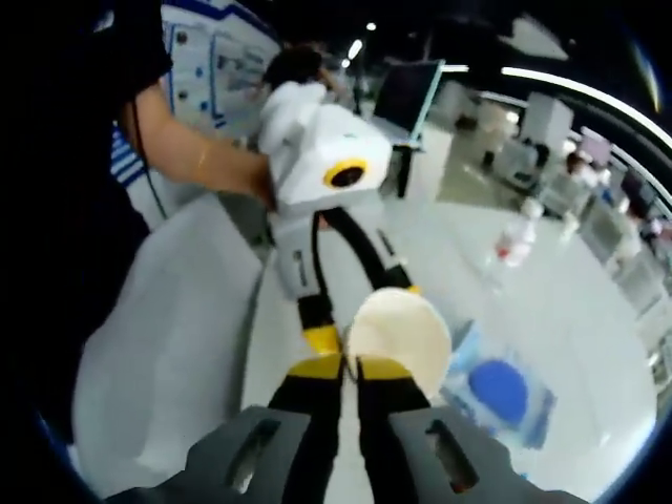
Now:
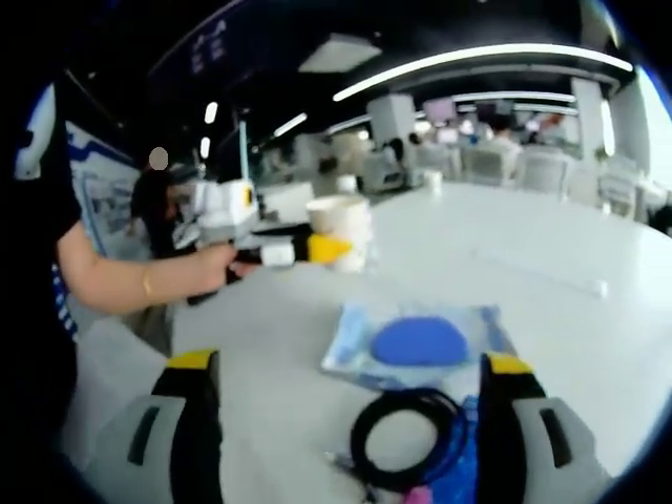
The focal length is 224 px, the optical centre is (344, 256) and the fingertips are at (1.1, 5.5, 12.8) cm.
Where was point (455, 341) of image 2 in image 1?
[520, 407]
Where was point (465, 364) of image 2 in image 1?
[514, 429]
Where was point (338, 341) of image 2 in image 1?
[455, 355]
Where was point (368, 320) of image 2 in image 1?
[478, 347]
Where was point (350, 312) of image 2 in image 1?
[473, 331]
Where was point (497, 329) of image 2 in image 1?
[546, 416]
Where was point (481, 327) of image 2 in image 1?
[539, 406]
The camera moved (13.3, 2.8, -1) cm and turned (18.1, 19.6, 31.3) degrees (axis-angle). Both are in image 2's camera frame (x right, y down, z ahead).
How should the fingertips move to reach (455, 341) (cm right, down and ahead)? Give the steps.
In image 1: (520, 407)
Lens distortion: too large to triangulate
Depth by eye ≈ 22.0 cm
Right of the camera ≈ 12.5 cm
Down from the camera ≈ 9.7 cm
Offset = (right, down, depth) - fingertips = (12.5, 9.7, 22.0) - (1.1, 5.5, 12.8) = (11.4, 4.2, 9.2) cm
Between the fingers? no
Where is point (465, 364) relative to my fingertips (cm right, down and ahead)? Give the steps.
In image 1: (514, 429)
Lens distortion: too large to triangulate
Depth by eye ≈ 19.0 cm
Right of the camera ≈ 12.6 cm
Down from the camera ≈ 11.4 cm
Offset = (right, down, depth) - fingertips = (12.6, 11.4, 19.0) - (1.1, 5.5, 12.8) = (11.5, 5.9, 6.2) cm
Between the fingers? no
